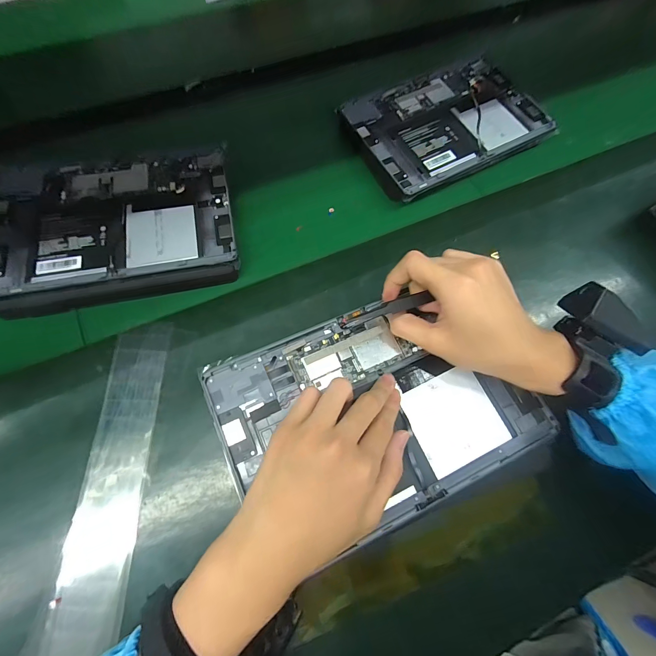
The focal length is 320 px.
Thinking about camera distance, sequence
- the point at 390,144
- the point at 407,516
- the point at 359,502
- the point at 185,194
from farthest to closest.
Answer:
the point at 390,144 > the point at 185,194 > the point at 407,516 > the point at 359,502

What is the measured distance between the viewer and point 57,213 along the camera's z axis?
363mm

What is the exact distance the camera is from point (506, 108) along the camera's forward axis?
45.9cm

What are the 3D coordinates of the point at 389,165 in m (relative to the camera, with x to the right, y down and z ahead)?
(0.076, -0.202, 0.404)

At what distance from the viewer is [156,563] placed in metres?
0.27

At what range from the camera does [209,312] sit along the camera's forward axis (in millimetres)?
336

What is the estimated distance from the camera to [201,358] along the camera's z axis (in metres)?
0.32

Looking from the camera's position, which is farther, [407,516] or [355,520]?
[407,516]

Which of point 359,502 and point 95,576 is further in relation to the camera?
point 95,576

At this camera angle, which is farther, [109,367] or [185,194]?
[185,194]

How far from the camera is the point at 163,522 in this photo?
0.917 feet

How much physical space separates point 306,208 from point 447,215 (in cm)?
18.2

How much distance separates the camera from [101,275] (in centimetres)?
33.6

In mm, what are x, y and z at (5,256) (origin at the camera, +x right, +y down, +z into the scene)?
(-337, -75, 338)

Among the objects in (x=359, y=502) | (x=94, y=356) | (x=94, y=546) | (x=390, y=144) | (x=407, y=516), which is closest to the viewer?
(x=359, y=502)

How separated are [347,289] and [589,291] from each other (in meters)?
0.21

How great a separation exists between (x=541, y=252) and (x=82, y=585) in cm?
55.9

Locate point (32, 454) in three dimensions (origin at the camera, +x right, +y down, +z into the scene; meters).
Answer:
(-0.263, 0.113, 0.287)

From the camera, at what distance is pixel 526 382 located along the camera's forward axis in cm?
25.4

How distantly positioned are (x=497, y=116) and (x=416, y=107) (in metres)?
0.11

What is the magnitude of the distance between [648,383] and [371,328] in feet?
0.68

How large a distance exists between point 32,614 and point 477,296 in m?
0.42

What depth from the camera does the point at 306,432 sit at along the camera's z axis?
0.673 ft
